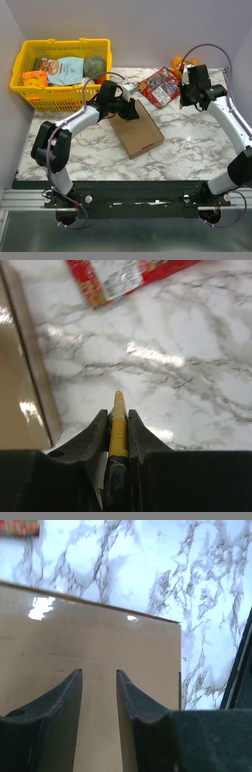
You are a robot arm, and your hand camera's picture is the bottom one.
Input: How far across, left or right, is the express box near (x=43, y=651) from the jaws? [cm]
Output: left 5.3 cm
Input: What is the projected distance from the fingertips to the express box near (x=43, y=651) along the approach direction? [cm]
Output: 3.8 cm
